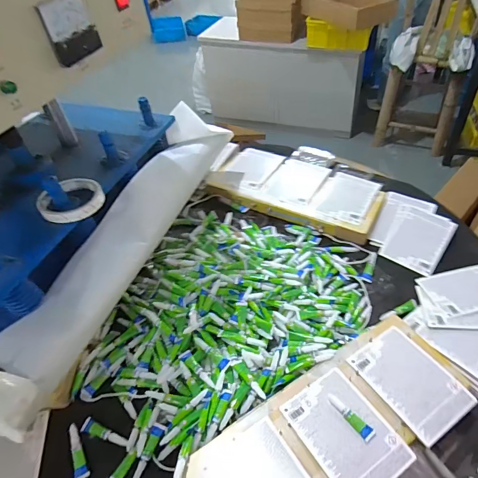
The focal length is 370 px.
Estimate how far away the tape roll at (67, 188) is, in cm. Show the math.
Opposite edges: (36, 200), (105, 200)
Actual size ≈ 10.7 cm
Size in the image = 105 - 36 = 69 px
Distance = focal length × actual size / size in the image = 370 × 10.7 / 69 = 57.4 cm
